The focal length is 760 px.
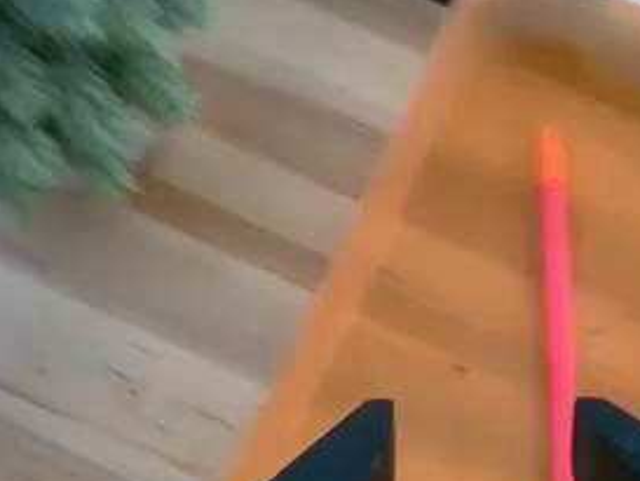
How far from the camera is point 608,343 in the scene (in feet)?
1.02

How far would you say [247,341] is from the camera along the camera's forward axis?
1.074 feet

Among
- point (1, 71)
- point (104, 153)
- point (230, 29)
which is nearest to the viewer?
point (1, 71)

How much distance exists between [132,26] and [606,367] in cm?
22.2

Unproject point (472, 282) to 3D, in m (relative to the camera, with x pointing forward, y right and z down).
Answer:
(0.321, 0.066, 0.018)

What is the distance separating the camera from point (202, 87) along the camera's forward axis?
13.78 inches

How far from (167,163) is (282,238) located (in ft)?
0.20

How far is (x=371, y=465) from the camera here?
8.0 centimetres

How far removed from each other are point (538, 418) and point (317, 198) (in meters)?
0.13

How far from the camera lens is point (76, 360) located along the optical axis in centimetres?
33.3

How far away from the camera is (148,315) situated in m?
0.33

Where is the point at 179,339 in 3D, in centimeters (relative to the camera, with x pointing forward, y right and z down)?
(33.1, -5.8, 4.2)

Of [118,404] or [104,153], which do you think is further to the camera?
[118,404]

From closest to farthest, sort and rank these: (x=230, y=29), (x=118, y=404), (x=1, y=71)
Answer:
(x=1, y=71) → (x=118, y=404) → (x=230, y=29)

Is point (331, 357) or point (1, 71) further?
point (331, 357)

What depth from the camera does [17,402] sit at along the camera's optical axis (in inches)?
13.08

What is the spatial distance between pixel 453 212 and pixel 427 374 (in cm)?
7.1

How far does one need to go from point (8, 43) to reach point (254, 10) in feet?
0.47

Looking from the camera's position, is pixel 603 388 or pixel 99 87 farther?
pixel 603 388

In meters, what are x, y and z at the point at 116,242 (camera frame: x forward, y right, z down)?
(0.341, -0.086, 0.002)

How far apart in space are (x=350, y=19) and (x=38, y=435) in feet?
0.73

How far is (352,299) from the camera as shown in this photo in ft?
1.06

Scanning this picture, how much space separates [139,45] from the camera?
256 mm
